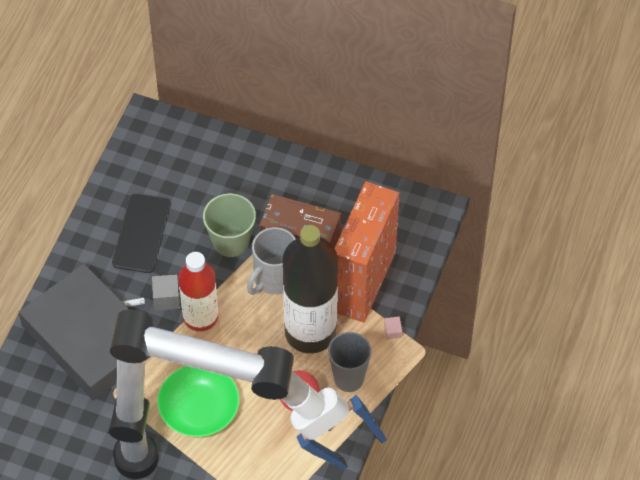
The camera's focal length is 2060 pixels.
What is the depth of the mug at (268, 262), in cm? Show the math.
True size ≈ 11.0 cm
Edges: (262, 290), (276, 228)
Apparent size = √((276 − 262)² + (290 − 228)²) = 64 px
Depth = focal length × true size / apparent size = 2060 × 11.0 / 64 = 354.1 cm
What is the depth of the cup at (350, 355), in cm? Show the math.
True size ≈ 10.2 cm
Edges: (350, 332), (350, 391)
Apparent size = 391 − 332 = 59 px
Depth = focal length × true size / apparent size = 2060 × 10.2 / 59 = 356.1 cm
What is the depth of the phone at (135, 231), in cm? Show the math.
True size ≈ 7.2 cm
Edges: (121, 228), (161, 238)
Apparent size = √((161 − 121)² + (238 − 228)²) = 41 px
Depth = focal length × true size / apparent size = 2060 × 7.2 / 41 = 361.8 cm
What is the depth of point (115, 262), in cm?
353.3
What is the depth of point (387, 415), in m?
4.262
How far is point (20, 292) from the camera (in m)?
4.414
